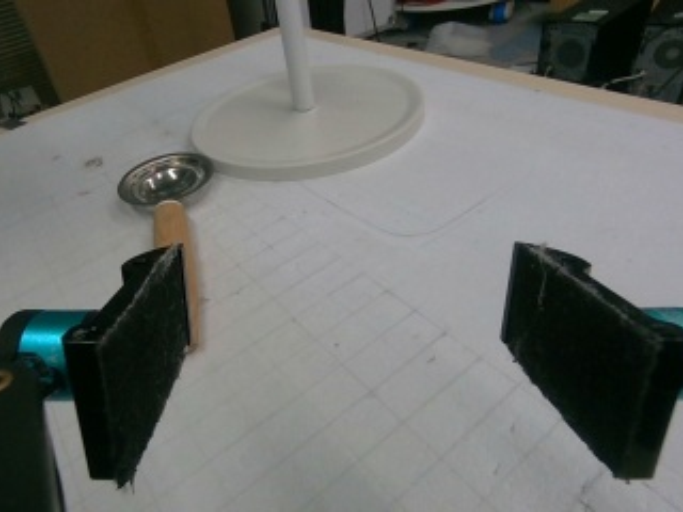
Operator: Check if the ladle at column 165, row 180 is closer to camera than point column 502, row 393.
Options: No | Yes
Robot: No
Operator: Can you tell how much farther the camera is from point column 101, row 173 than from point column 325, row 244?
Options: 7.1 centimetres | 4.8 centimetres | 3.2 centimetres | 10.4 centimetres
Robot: 10.4 centimetres
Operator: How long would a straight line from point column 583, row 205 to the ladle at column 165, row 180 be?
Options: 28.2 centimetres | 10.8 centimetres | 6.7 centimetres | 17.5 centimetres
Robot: 28.2 centimetres
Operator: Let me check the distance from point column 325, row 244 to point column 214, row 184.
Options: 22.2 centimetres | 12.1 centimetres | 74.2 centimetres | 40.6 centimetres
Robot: 12.1 centimetres
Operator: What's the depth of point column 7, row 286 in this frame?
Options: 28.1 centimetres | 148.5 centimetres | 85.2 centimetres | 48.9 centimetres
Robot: 28.1 centimetres
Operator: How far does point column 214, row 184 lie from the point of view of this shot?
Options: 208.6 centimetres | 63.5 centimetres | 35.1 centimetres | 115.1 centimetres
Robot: 35.1 centimetres
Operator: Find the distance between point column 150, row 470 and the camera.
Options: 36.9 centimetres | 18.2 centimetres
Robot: 18.2 centimetres
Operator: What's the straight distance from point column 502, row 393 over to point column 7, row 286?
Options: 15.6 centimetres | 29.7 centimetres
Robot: 29.7 centimetres
